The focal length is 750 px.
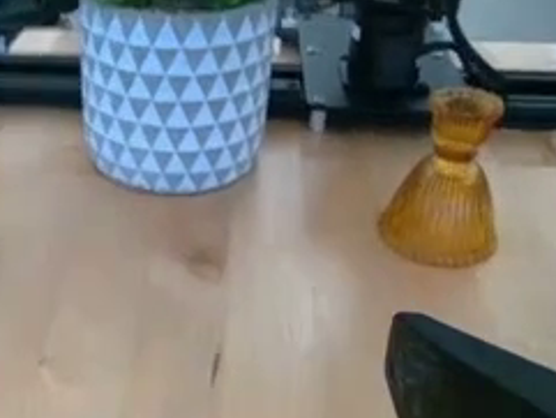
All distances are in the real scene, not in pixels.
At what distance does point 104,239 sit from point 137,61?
11.1 cm

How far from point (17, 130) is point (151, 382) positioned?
0.29m

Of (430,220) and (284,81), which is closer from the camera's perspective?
(430,220)

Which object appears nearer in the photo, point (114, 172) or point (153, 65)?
point (153, 65)

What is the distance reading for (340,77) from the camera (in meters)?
0.63

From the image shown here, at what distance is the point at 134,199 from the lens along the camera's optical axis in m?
0.50

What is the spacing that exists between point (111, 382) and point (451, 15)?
39.2 cm

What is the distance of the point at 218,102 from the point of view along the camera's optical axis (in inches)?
18.77

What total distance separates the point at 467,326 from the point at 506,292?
0.04 meters

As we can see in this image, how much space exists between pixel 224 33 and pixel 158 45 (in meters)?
0.04

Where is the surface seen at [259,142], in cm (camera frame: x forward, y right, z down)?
(54.1, -1.5, -4.7)

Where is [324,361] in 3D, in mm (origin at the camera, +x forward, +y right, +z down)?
(388, 21, 76)

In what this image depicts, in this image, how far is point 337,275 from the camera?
0.45m

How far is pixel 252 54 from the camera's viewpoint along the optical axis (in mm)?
476

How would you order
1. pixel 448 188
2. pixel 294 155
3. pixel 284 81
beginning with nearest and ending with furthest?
pixel 448 188 → pixel 294 155 → pixel 284 81

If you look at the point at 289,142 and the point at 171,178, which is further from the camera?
the point at 289,142

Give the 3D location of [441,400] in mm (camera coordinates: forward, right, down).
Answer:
(98, 19, 23)

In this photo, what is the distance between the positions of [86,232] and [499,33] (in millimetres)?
3022

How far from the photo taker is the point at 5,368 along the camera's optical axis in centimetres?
35.8

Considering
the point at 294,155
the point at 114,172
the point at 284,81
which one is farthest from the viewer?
the point at 284,81

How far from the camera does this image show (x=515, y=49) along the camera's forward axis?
0.77 metres

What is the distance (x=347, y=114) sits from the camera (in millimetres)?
602

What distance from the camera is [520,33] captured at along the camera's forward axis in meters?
3.24
